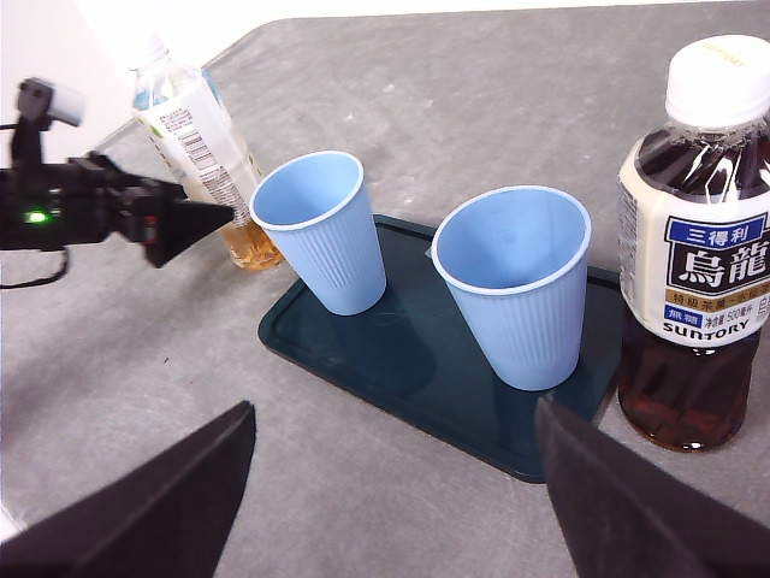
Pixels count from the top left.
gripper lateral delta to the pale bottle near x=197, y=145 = 13.9 centimetres left
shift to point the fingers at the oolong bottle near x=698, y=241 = 10.3 centimetres right, then 1.9 centimetres up
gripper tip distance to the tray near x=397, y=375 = 24.3 centimetres
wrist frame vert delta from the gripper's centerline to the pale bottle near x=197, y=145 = 2.7 centimetres up
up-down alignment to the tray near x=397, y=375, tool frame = 11.5 centimetres down
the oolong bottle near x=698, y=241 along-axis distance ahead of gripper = 7.5 centimetres
